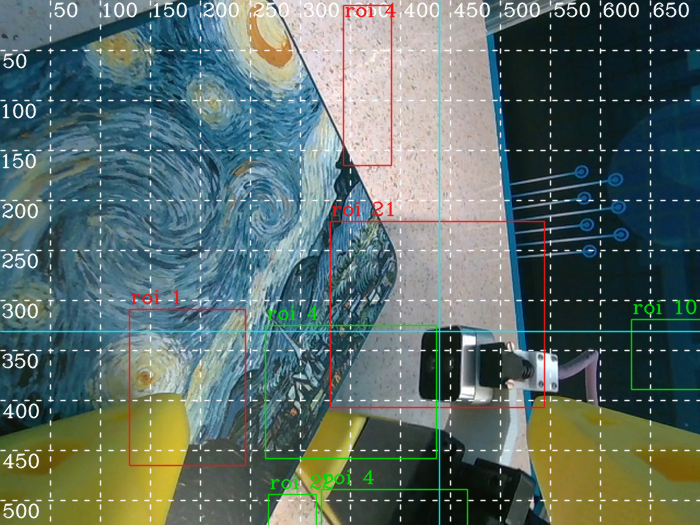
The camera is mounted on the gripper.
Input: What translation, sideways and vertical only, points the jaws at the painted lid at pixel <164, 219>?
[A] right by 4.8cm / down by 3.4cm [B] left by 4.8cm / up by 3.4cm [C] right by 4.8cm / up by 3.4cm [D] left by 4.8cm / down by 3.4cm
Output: B
